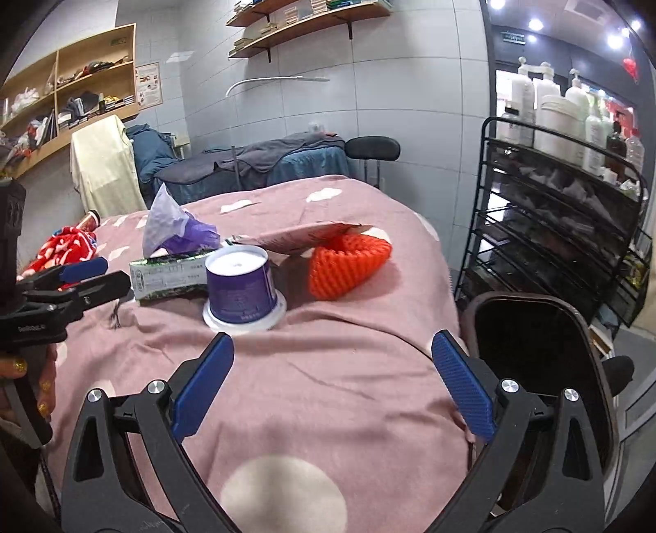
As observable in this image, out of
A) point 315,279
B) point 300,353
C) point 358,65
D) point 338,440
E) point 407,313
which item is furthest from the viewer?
point 358,65

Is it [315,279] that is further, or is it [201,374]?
[315,279]

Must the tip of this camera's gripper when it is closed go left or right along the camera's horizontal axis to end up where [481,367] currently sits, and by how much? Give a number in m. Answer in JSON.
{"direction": "right", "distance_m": 0.055}

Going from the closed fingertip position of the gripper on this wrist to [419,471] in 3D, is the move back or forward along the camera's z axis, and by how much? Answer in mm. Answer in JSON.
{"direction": "back", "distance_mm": 26}

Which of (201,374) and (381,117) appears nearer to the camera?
(201,374)

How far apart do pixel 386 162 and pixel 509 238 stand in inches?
35.69

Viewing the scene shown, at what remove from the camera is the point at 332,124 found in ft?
4.556

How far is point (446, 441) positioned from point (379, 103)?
4.733ft

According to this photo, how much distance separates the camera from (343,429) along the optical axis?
0.122 metres

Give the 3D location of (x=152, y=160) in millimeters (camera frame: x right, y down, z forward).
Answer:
(-1717, -993, 1809)

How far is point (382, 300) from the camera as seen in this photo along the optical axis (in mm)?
217

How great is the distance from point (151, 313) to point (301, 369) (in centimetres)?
19.0

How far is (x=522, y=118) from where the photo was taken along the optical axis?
45.4 centimetres

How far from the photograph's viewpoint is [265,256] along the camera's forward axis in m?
0.238

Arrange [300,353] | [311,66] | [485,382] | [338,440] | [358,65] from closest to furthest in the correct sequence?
[485,382] → [338,440] → [300,353] → [358,65] → [311,66]

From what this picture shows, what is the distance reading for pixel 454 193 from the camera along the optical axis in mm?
1177

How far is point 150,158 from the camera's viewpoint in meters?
1.806

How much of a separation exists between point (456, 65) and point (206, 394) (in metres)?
1.381

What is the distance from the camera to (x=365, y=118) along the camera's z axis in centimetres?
125.2

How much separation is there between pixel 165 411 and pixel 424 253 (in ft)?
1.001

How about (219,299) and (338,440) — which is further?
(219,299)

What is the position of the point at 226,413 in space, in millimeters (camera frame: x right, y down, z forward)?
(-68, 95, 131)

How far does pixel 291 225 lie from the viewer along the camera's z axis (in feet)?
1.236

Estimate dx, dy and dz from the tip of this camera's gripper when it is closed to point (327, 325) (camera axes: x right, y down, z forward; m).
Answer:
(-0.005, 0.012, 0.069)

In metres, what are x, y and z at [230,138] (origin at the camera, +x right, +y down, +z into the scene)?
(-0.961, -1.189, 2.023)

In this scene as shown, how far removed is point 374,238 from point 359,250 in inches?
0.95

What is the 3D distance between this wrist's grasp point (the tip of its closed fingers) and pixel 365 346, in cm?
5.9
